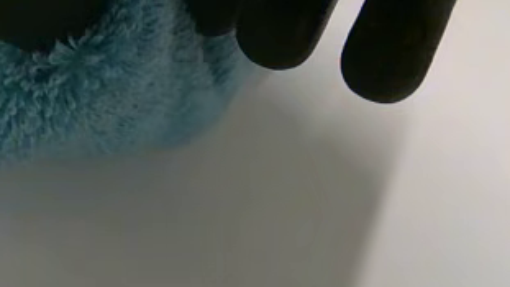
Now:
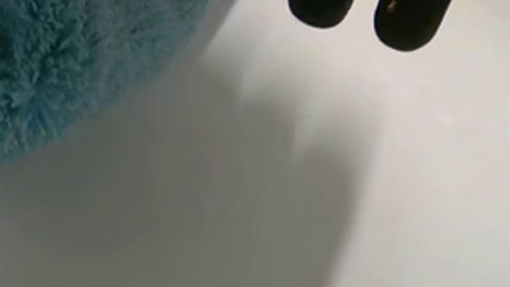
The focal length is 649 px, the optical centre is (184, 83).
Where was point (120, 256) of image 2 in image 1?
[311, 267]
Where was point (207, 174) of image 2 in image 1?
[372, 186]
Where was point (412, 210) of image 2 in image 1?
out of view
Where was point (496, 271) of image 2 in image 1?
out of view
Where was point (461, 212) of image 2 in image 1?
out of view
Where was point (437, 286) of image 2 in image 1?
out of view
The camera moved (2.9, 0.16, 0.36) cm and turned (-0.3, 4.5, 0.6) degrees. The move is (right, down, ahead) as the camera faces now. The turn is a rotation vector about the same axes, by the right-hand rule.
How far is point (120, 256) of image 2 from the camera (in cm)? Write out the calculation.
Same point in image 1: (311, 267)
Lens distortion: small
Without the rotation = (311, 267) rotated by (0.3, -4.5, -0.6) degrees = (260, 260)
Parallax in x = 260 − 120 = 140 px
Pixels from centre = 260 − 184 = 76 px
Depth = (focal length × move right − pixels from centre × move ahead) / parallax = (649 × 2.9 − 76 × 0.36) / 140 = (1882.1 − 27.36) / 140 = 1854.74 / 140 = 13.2 cm
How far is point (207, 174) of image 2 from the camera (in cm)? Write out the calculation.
Same point in image 1: (372, 186)
Lens distortion: small
Without the rotation = (372, 186) rotated by (0.3, -4.5, -0.6) degrees = (319, 179)
Parallax in x = 319 − 207 = 112 px
Pixels from centre = 319 − 184 = 135 px
Depth = (focal length × move right − pixels from centre × move ahead) / parallax = (649 × 2.9 − 135 × 0.36) / 112 = (1882.1 − 48.6) / 112 = 1833.5 / 112 = 16.4 cm
